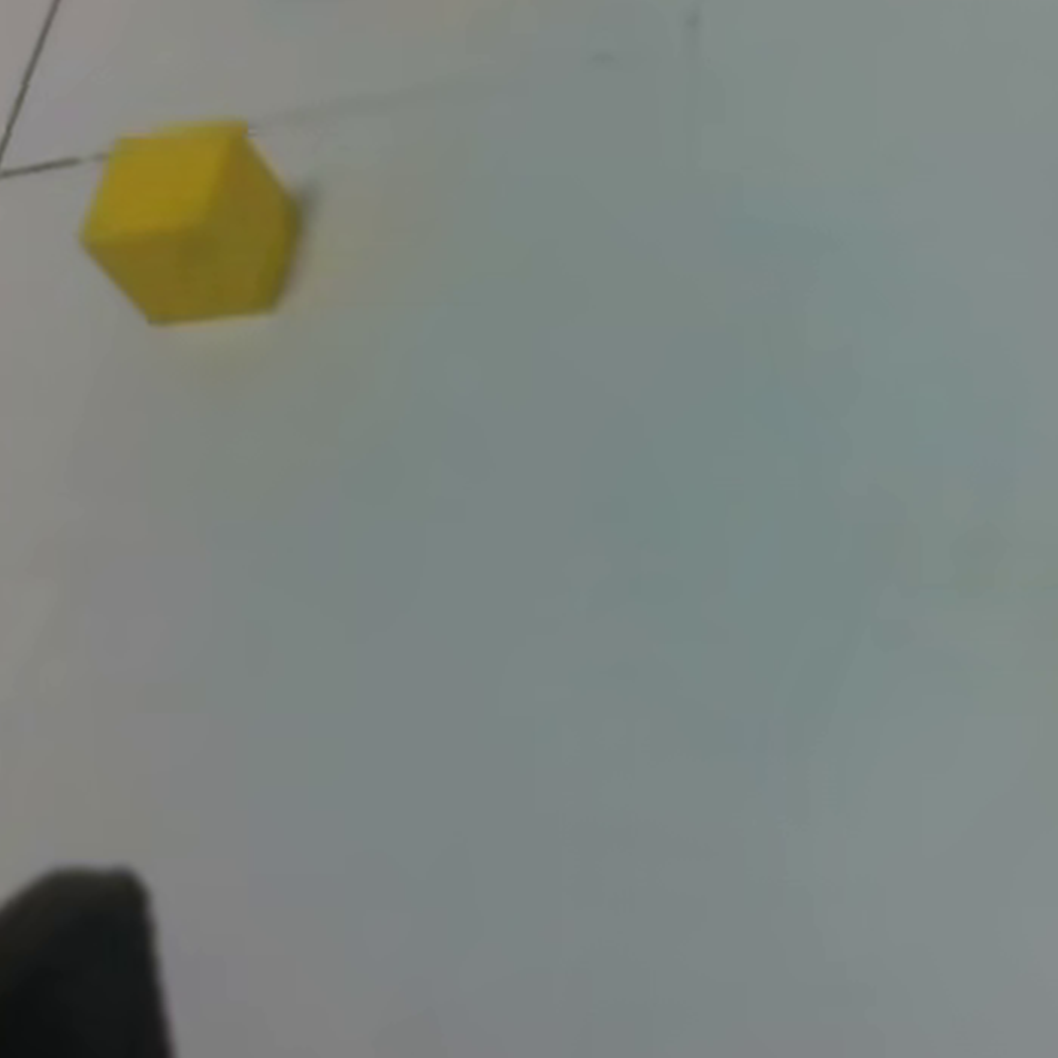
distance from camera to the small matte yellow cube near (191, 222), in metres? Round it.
0.50 metres or so.
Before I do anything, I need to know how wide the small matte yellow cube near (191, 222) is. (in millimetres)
The small matte yellow cube near (191, 222): about 60 millimetres.
